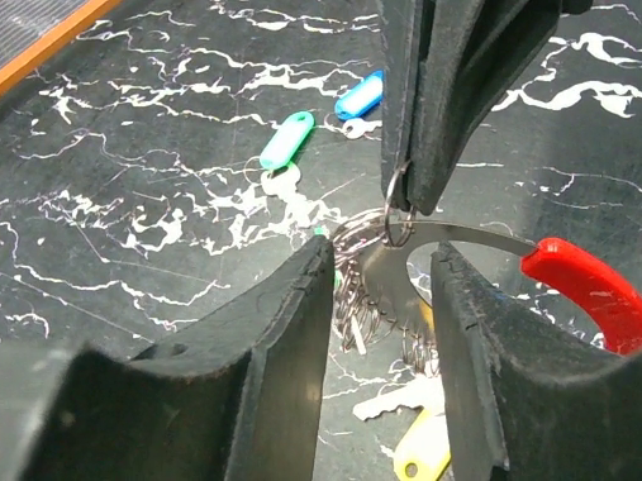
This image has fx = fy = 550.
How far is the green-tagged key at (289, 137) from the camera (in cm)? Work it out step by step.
True size ≈ 4.8 cm
Opposite edges: (267, 169), (307, 112)
Apparent size = √((307 - 267)² + (169 - 112)²) = 70 px
Distance from the camera = focal length × true size / apparent size = 550 × 4.8 / 70 = 37.7 cm
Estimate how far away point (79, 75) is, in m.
0.458
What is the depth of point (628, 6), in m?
0.350
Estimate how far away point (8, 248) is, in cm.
37.1
